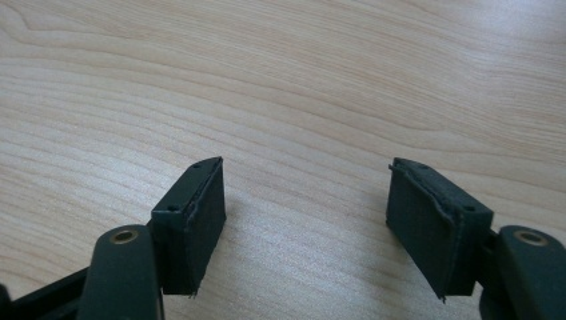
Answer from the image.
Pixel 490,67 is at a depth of 0.146 m.
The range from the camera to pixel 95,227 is 0.106 m.
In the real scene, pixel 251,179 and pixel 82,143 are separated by 0.076 m, point to point.
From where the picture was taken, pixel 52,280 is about 0.097 m away.
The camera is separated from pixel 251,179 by 0.116 m.
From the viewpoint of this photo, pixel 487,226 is 0.061 m away.
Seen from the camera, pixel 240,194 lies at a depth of 0.113 m.
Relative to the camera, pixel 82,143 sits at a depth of 0.124 m.
